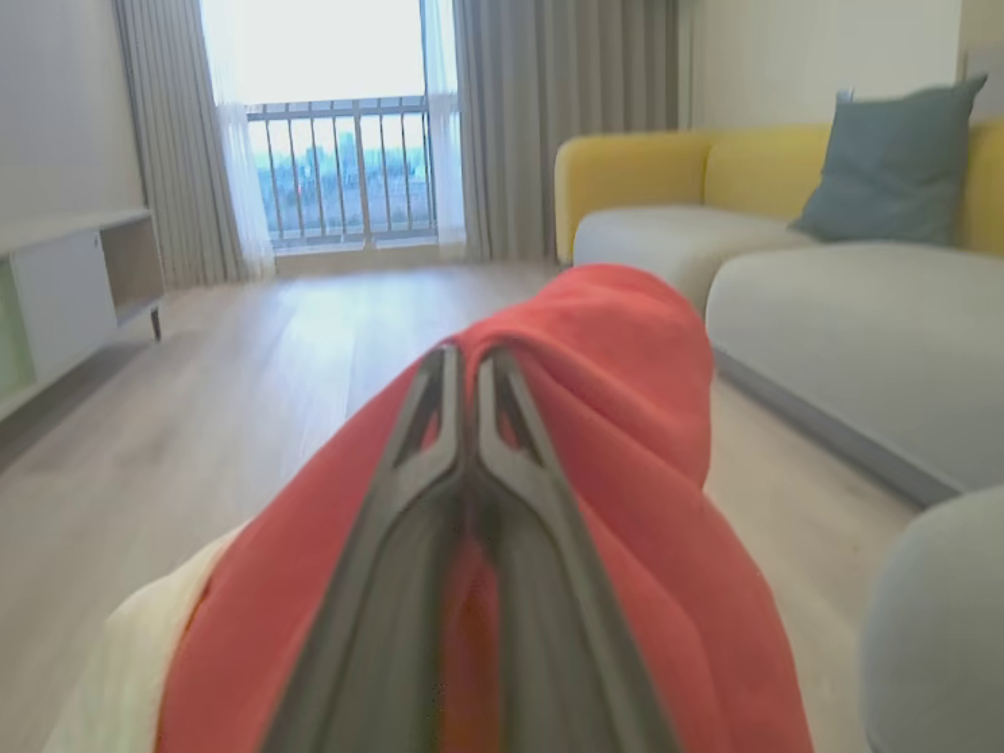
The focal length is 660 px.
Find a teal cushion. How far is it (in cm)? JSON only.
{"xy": [891, 186], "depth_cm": 168.3}
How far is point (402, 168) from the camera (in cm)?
362.9
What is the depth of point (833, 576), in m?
0.999
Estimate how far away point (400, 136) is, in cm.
359.0
